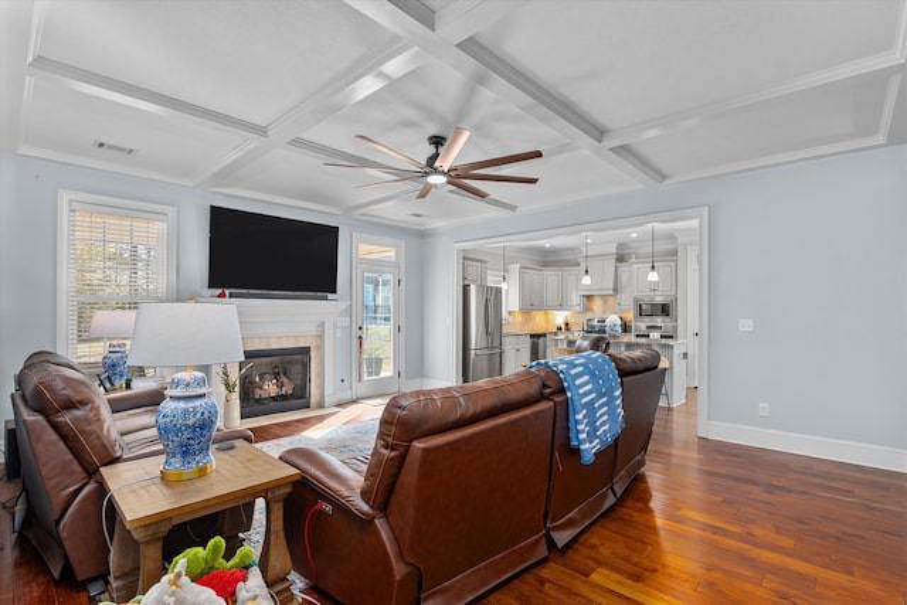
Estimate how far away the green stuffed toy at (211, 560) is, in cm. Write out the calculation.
Edges: (168, 569), (253, 549)
Actual span ≈ 20.3 cm
Span in pixels = √((253 − 168)² + (569 − 549)²) = 87 px
Focal length ≈ 450 px
Depth = focal length × actual span / span in pixels = 450 × 20.3 / 87 = 105.0 cm
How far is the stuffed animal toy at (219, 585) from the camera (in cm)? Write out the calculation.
Edges: (196, 580), (245, 580)
Actual span ≈ 10.4 cm
Span in pixels = 245 − 196 = 49 px
Depth = focal length × actual span / span in pixels = 450 × 10.4 / 49 = 95.5 cm
